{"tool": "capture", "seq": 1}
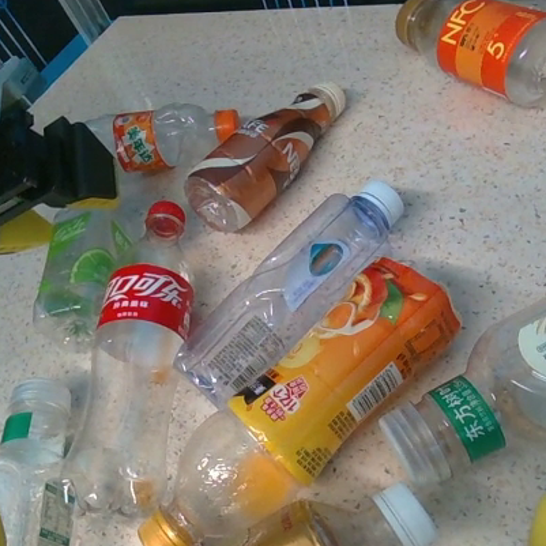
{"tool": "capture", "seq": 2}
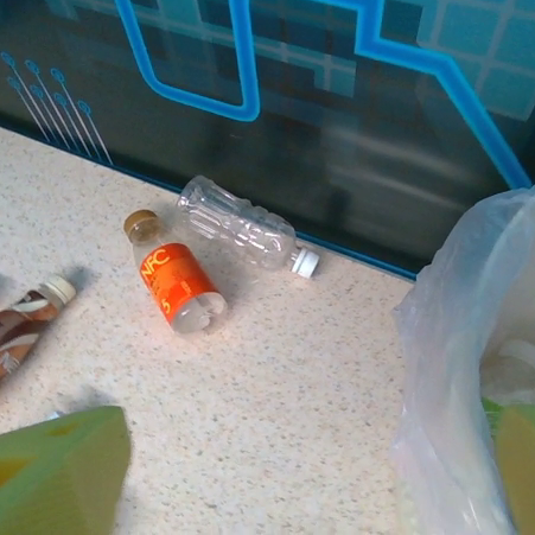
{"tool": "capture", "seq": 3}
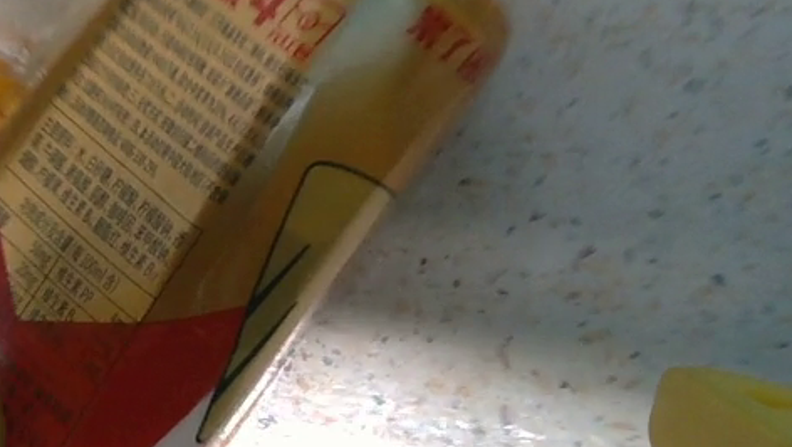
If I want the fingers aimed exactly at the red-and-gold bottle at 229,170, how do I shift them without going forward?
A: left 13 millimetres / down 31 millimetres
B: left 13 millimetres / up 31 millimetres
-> B
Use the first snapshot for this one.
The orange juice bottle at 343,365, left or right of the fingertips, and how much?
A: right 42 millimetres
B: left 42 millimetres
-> A
